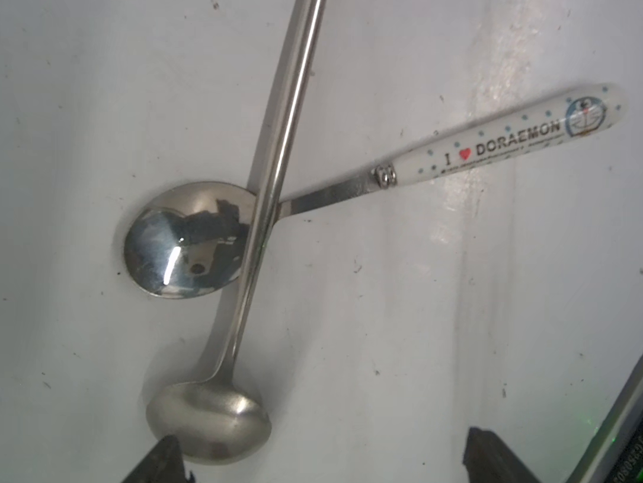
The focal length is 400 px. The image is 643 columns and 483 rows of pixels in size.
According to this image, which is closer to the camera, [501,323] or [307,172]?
[307,172]

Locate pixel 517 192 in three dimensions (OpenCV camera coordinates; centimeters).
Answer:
(7.5, -1.8, 15.2)

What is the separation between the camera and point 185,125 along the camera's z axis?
135 mm

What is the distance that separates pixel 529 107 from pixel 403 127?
0.05m

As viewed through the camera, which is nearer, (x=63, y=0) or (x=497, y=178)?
(x=63, y=0)

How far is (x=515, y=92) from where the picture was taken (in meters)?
0.14

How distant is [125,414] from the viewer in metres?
0.17

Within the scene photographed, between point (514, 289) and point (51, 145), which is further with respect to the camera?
point (514, 289)

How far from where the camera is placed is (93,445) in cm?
17.1

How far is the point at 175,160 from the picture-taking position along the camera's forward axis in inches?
5.46

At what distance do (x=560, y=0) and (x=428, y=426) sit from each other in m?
0.16

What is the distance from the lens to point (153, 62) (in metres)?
0.13

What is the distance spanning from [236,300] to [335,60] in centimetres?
9.0

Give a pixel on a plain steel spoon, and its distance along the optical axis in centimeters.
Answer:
(283,112), 13.6 centimeters

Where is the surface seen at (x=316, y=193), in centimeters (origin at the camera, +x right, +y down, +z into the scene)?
(-0.1, -1.6, 14.5)

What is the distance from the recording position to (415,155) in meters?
0.14

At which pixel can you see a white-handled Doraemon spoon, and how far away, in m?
(499, 146), 0.144 m

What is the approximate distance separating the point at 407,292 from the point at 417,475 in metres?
0.09

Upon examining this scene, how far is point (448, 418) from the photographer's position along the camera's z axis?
18.1cm
